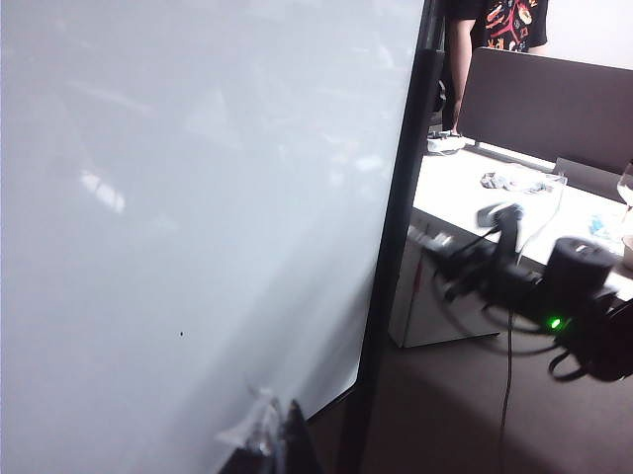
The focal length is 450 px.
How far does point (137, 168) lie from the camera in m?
0.302

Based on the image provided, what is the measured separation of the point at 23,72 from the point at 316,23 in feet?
0.720

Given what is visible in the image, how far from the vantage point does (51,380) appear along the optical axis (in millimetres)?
315

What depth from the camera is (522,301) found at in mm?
526

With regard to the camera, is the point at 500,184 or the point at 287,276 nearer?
the point at 287,276

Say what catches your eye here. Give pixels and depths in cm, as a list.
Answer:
- whiteboard (199,197): 34.8 cm

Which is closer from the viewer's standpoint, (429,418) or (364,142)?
(364,142)

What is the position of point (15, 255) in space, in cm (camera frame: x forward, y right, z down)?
(26.7, -18.3, 1.0)

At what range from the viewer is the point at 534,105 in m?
1.572

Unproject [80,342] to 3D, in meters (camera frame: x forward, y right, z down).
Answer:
(0.320, -0.173, 0.074)

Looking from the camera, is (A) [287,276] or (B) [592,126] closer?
(A) [287,276]

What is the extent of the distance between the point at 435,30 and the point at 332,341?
388 millimetres

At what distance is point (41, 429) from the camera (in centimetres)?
32.3

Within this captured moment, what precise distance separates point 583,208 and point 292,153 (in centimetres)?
114.8

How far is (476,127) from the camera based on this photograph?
70.00 inches

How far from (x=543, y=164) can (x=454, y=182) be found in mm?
405

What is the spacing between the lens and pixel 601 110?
1.400 m

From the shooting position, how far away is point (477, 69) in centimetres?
172.5
